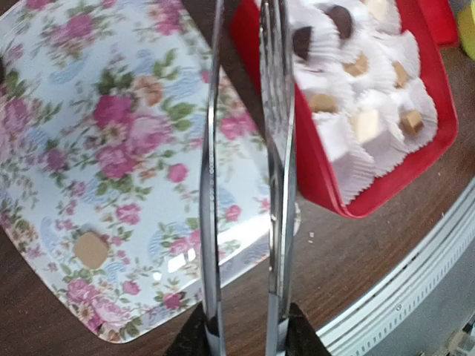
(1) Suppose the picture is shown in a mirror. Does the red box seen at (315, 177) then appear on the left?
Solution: Yes.
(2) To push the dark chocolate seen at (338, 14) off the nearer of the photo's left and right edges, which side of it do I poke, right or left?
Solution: Left.
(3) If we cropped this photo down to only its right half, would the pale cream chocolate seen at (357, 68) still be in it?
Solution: Yes.
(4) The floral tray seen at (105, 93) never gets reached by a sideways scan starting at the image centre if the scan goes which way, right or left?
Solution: Right.
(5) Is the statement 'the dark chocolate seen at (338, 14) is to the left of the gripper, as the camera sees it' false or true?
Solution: False.
